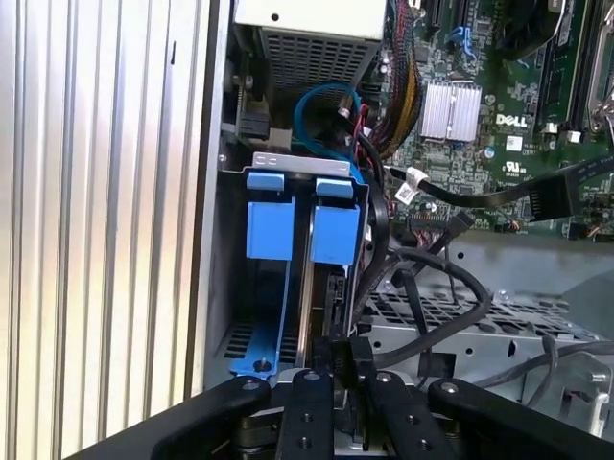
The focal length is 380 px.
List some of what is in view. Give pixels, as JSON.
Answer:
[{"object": "small black wire plug", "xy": [348, 356]}]

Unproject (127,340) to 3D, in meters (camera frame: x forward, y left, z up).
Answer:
(0.335, 0.161, -0.095)

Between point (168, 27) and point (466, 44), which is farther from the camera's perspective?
point (168, 27)

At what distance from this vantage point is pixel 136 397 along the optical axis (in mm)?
341

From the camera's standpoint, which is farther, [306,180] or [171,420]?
[306,180]

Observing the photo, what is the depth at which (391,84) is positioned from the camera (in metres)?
0.231

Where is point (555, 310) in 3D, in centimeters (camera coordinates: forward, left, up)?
(31.3, -20.7, -6.4)

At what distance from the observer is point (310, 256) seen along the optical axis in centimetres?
17.4

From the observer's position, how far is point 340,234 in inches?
6.85

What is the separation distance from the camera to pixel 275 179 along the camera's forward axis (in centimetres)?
16.6

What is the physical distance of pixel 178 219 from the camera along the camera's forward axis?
1.077 ft

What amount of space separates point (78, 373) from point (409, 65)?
365mm

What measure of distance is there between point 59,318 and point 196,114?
0.215m

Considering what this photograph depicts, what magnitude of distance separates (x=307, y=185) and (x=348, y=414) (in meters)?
0.099

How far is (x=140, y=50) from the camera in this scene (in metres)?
0.312

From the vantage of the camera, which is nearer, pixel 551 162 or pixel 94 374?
pixel 551 162

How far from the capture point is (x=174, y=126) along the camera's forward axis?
1.052 feet

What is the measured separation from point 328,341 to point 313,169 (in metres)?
0.075
